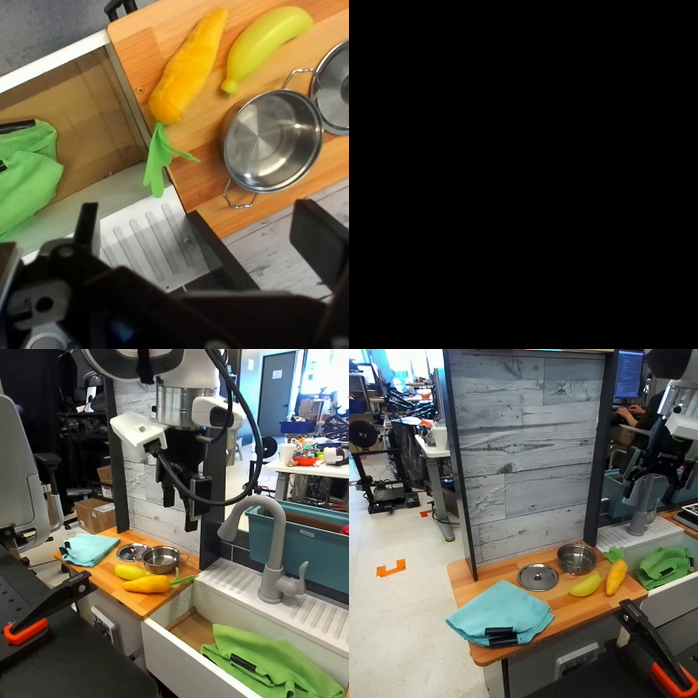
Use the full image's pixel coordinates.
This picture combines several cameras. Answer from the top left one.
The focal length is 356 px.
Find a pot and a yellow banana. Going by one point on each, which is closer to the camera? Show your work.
Pot: at (273, 141), depth ≈ 35.3 cm
Yellow banana: at (263, 46), depth ≈ 30.9 cm
Depths: 30.9 < 35.3
Closer: yellow banana
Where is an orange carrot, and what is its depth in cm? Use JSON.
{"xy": [188, 68], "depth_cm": 29.9}
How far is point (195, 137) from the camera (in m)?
0.346
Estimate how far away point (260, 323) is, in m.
0.082
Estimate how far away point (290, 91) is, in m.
0.314
